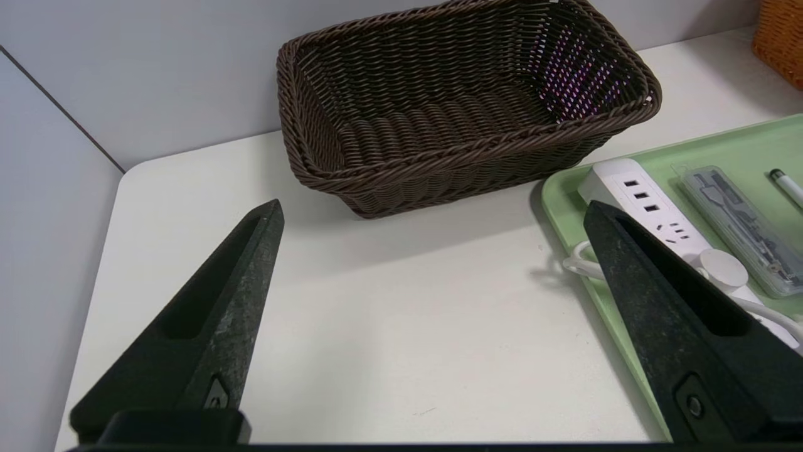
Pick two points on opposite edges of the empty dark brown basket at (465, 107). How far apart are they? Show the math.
Physical size ≈ 29.7 cm
Edge pixels: (283, 137), (640, 58)
Apparent size = √((640 - 283)² + (137 - 58)²) = 366 px
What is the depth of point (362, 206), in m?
0.356
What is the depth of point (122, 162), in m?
0.462
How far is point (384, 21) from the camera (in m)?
0.389
